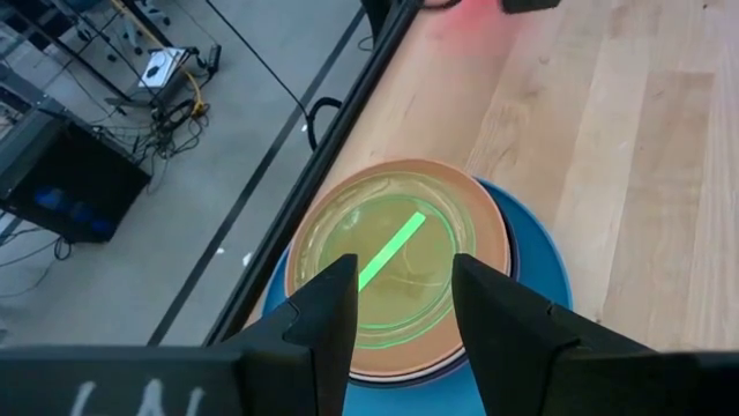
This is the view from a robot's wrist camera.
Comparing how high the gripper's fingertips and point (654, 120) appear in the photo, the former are lower.
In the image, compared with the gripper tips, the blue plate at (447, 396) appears lower.
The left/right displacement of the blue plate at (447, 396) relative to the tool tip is 43 millimetres to the right.
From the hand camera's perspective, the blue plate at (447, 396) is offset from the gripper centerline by 162 millimetres down.
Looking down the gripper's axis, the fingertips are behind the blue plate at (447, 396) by 111 millimetres.
